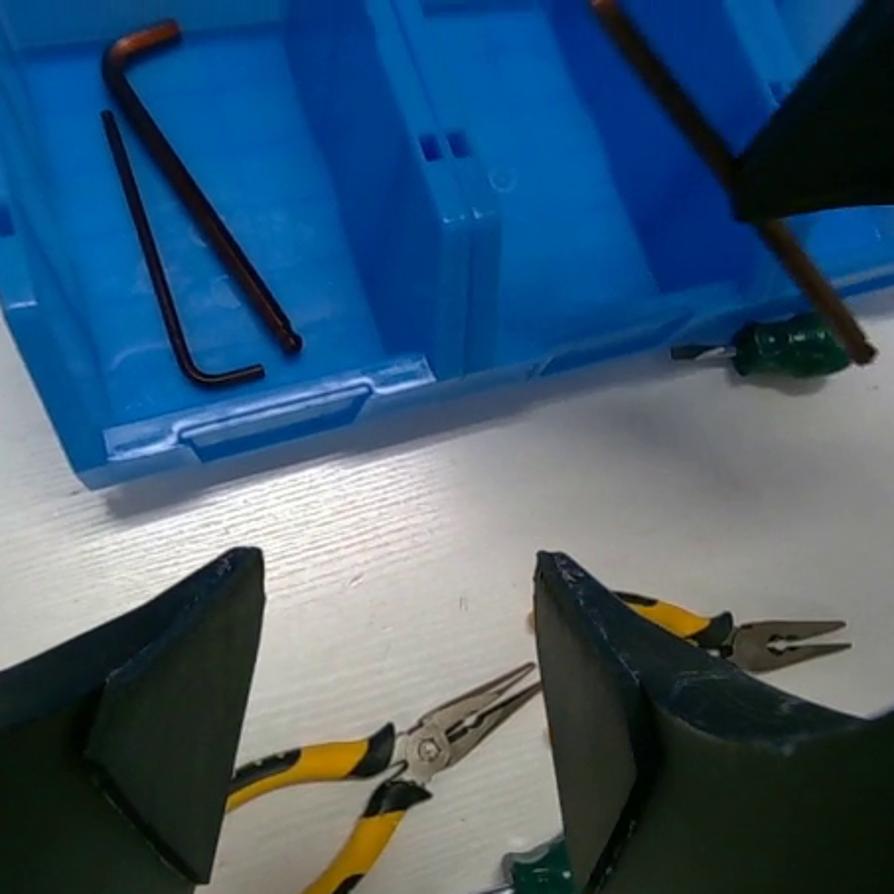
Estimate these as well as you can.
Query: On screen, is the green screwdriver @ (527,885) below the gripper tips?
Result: Yes.
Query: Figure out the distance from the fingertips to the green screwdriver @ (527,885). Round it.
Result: 0.22 meters.
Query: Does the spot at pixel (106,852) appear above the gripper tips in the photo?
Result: No.
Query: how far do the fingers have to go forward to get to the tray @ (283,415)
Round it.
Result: 0.13 meters.
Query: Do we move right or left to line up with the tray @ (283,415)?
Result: Left.
